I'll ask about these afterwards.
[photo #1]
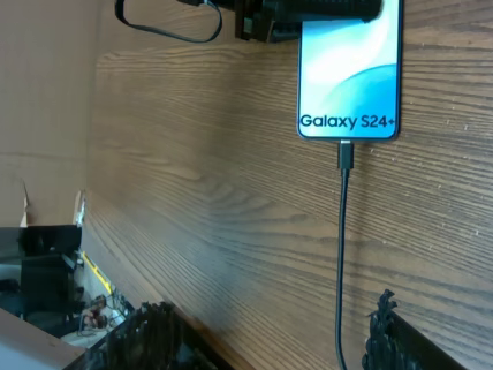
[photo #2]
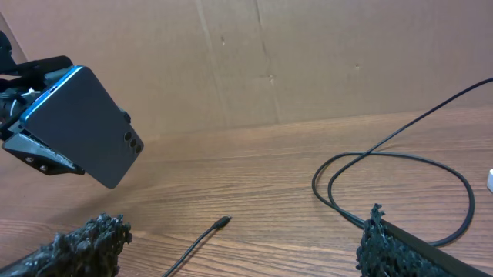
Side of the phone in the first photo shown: right.
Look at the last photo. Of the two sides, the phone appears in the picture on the left.
